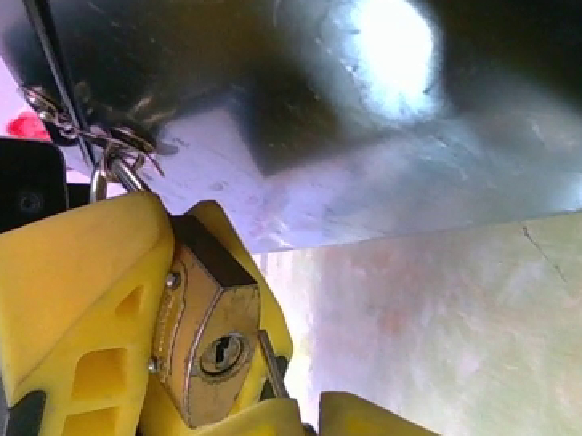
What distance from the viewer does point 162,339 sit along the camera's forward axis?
0.368 ft

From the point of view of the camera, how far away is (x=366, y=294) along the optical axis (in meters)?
0.344

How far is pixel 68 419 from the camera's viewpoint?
0.115 m

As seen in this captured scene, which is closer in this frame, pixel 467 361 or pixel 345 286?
pixel 467 361

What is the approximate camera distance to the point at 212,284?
0.337ft

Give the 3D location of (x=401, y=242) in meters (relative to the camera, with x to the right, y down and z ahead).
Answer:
(0.053, 0.012, 0.300)

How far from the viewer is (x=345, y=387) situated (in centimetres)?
37.3

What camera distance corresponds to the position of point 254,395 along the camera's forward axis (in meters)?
0.124

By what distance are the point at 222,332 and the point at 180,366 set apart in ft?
0.033

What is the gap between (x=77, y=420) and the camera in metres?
0.117

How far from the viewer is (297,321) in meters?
0.485

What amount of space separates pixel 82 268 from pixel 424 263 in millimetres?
192

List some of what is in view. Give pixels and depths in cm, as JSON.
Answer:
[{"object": "key", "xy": [270, 355], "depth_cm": 12.4}]

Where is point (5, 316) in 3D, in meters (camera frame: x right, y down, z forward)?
(-0.050, 0.017, 0.110)

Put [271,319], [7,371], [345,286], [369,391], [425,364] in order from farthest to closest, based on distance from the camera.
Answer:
[345,286], [369,391], [425,364], [271,319], [7,371]

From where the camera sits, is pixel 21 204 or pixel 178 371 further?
pixel 21 204

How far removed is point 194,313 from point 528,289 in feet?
0.443
